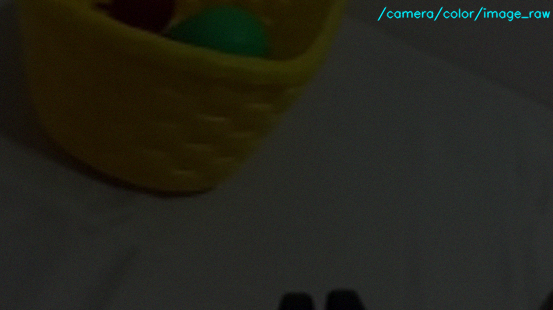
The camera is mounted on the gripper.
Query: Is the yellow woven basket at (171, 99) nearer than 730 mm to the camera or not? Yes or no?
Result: Yes
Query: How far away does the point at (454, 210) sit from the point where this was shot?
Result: 450 mm, roughly.
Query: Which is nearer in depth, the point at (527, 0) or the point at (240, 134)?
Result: That would be the point at (240, 134).
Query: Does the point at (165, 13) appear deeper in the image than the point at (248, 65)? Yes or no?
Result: Yes
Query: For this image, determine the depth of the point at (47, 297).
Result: Close to 302 mm.
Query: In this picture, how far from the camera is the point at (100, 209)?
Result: Maybe 357 mm.
